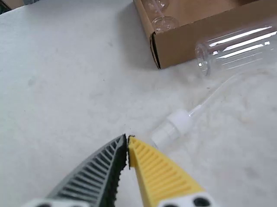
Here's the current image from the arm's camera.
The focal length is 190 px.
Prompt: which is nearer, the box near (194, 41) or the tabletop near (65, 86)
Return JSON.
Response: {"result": "box"}

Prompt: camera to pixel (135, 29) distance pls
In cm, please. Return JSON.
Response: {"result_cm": 33.1}

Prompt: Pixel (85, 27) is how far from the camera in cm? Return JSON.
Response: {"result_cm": 36.7}

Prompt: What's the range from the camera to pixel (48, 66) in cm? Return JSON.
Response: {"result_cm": 33.8}

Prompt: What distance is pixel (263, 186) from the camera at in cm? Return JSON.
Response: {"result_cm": 17.7}

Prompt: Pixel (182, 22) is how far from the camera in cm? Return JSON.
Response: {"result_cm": 31.2}

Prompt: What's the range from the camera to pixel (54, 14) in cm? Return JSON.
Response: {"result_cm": 41.1}

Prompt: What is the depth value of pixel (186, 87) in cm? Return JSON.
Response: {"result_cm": 24.9}

